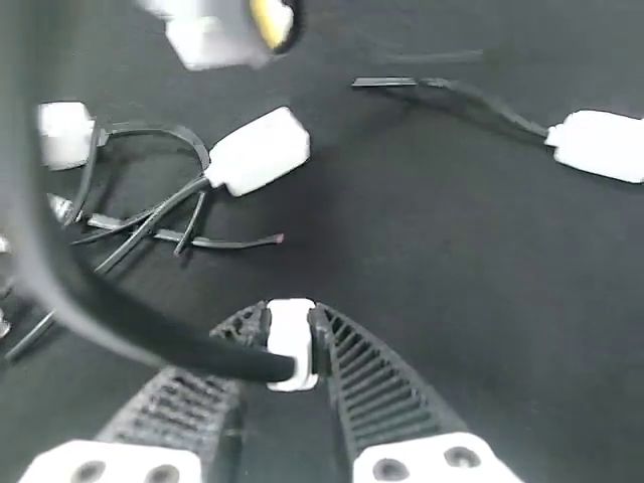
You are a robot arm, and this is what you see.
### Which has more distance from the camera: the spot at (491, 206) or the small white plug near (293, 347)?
Farther: the spot at (491, 206)

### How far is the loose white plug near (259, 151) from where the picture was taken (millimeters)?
I'd estimate 245 millimeters.

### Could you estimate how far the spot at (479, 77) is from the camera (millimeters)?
It's 277 millimeters away.

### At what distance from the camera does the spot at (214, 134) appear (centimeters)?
About 26.5 centimeters from the camera.

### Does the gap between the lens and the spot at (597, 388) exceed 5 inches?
Yes.

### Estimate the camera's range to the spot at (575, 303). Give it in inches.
Approximately 8.7 inches.

